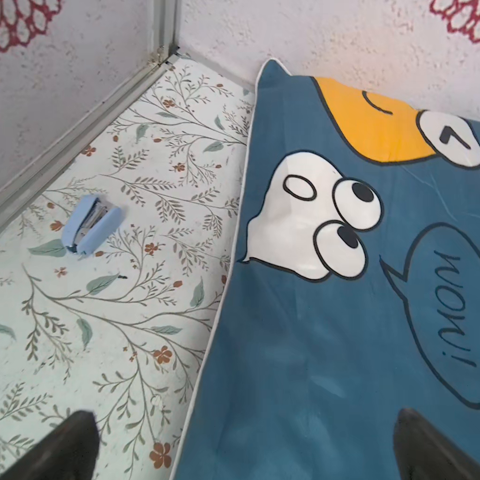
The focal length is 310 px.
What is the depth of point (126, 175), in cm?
37.2
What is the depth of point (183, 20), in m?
0.488
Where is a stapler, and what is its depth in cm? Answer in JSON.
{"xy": [89, 225], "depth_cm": 31.4}
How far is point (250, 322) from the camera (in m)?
0.250
